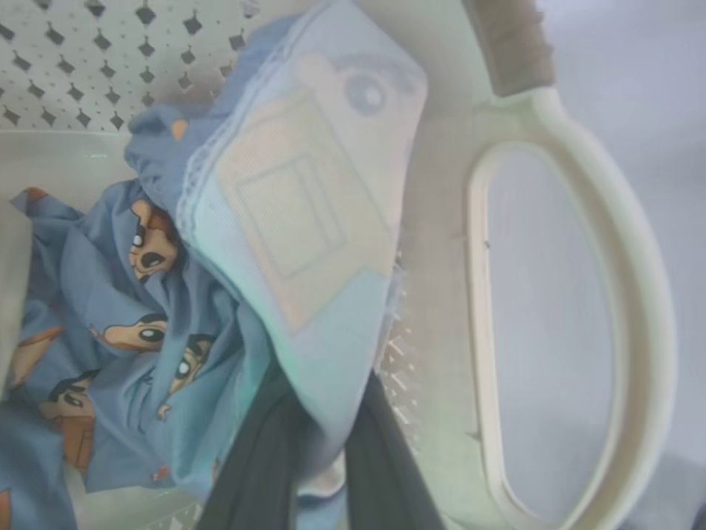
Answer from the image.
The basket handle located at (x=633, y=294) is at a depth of 75 mm.
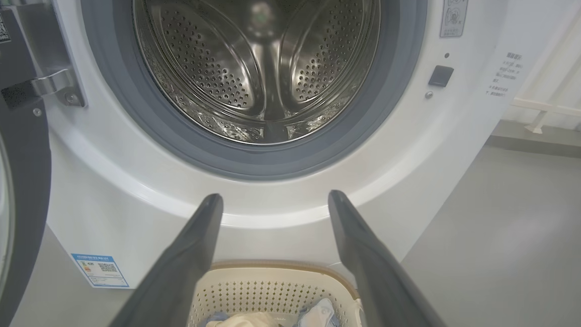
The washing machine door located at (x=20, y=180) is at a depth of 196 mm.
